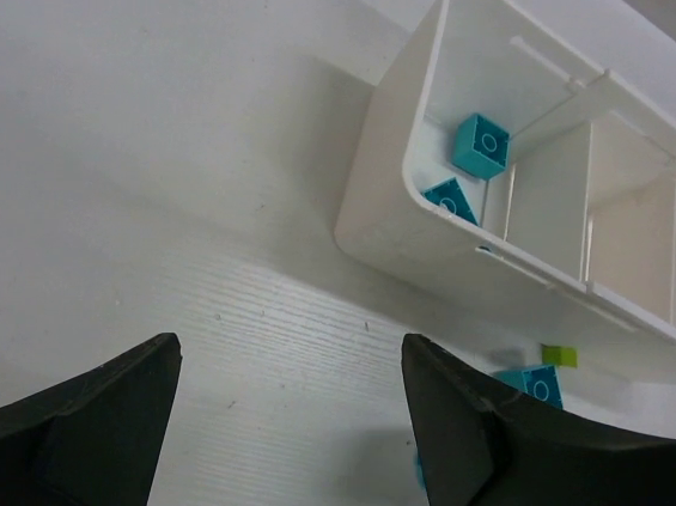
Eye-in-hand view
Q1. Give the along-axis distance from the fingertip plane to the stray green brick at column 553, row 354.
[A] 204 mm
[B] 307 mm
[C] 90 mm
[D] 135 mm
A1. [C] 90 mm

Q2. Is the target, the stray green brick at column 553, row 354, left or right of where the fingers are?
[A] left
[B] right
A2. [B] right

